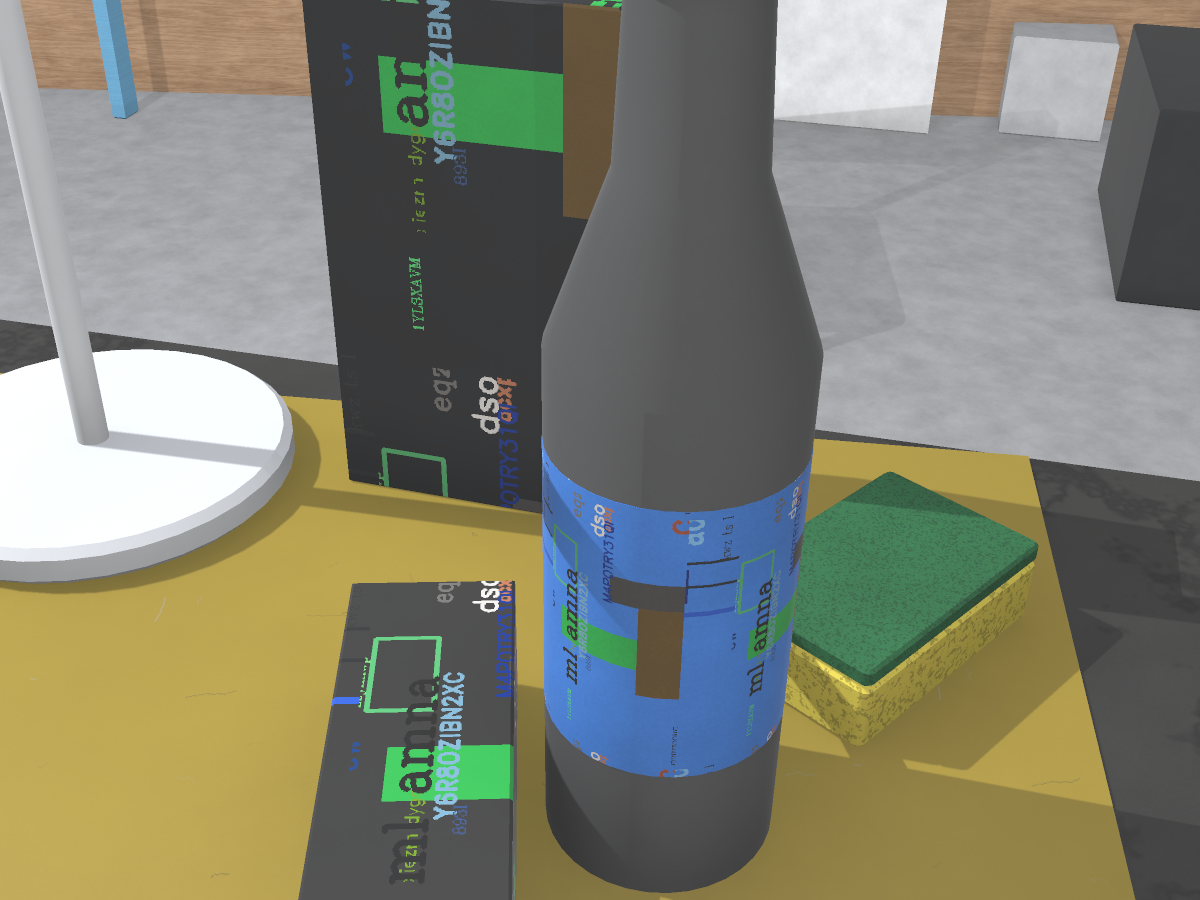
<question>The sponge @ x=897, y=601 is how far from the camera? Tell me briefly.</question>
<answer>Its depth is about 40 centimetres.</answer>
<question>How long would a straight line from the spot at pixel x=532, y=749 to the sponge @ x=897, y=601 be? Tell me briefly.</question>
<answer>Around 11 centimetres, point to point.</answer>
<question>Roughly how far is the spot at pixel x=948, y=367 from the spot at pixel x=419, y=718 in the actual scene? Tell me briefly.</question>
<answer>192 centimetres or so.</answer>
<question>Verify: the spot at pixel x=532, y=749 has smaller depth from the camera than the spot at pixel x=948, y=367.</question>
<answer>yep</answer>
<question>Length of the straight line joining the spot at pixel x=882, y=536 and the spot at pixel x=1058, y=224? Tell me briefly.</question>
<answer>Best guess: 240 centimetres.</answer>
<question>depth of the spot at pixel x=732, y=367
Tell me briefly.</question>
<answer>Around 27 centimetres.</answer>
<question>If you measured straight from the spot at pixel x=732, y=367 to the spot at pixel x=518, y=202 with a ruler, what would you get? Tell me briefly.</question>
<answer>It comes to 17 centimetres.</answer>
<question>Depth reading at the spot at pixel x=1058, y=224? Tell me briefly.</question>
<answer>Estimated at 264 centimetres.</answer>
